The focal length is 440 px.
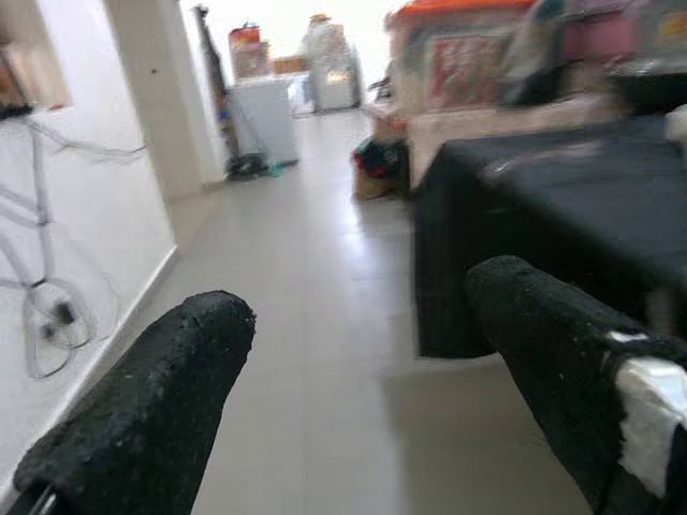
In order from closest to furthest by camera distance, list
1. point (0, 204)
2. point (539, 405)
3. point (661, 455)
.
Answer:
point (661, 455) < point (539, 405) < point (0, 204)

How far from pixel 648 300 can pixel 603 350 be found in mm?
373

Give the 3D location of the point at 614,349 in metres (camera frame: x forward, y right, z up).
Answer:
(0.062, 0.038, -0.013)

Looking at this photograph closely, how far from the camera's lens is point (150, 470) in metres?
0.061

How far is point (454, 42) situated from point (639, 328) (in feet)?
4.001

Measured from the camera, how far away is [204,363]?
0.078m

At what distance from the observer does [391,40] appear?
1207mm

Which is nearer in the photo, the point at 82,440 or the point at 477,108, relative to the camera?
the point at 82,440

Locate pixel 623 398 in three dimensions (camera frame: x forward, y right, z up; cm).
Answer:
(6.0, 3.8, -2.0)

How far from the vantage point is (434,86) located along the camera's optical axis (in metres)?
1.170

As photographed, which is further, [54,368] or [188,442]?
[54,368]

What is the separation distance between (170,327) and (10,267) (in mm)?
1262

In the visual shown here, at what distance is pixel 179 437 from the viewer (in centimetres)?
6.8

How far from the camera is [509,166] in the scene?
672mm

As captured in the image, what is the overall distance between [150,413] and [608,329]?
68 mm

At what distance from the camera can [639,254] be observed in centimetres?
38.6

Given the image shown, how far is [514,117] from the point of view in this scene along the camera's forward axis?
1.179m

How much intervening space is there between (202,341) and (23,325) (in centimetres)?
128.6

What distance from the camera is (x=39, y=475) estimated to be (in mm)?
54

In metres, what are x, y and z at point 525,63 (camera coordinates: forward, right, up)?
(1.138, 0.460, 0.503)

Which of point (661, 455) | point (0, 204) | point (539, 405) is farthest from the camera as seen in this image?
point (0, 204)
